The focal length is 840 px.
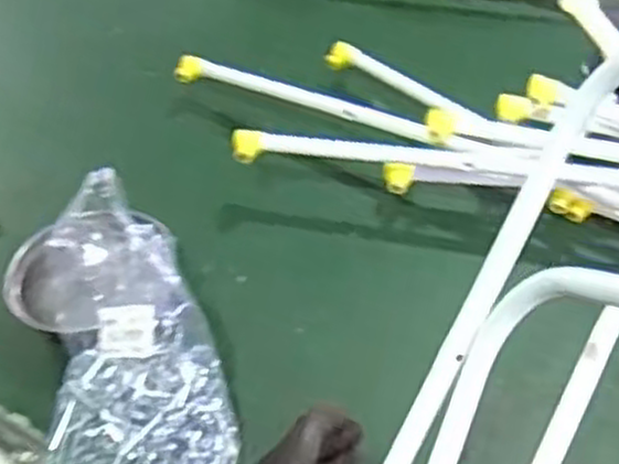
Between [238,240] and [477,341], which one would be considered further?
[238,240]

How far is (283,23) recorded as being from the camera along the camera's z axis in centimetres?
109.2

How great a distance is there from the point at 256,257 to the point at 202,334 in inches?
6.52

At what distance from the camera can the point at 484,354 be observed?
507 millimetres

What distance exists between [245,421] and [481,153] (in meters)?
0.341

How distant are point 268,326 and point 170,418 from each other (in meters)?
0.174

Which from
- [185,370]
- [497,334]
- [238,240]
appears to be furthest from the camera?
[238,240]

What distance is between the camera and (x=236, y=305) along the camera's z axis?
81.1cm

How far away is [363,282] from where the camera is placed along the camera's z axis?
0.827 metres

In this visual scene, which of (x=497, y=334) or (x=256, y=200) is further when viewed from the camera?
(x=256, y=200)

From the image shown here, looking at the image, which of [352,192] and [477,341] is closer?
[477,341]

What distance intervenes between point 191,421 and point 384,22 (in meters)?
0.647

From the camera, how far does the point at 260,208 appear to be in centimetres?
89.2

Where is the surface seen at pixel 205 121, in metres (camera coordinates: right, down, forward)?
(-0.119, -0.127, 0.969)

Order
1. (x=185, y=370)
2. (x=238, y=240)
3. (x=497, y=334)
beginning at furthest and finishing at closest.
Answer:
(x=238, y=240)
(x=185, y=370)
(x=497, y=334)

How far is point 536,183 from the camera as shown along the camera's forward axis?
20.06 inches

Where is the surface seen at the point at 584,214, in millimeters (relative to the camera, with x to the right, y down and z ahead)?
(277, -17, 837)

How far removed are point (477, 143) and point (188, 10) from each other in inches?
19.70

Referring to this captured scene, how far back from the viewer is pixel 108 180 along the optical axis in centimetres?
68.6

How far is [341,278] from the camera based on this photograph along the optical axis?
83.4 cm

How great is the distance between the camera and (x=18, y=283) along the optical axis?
0.781m

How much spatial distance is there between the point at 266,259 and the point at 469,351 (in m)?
0.372

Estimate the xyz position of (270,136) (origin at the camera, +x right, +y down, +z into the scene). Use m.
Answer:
(-0.039, -0.097, 0.846)
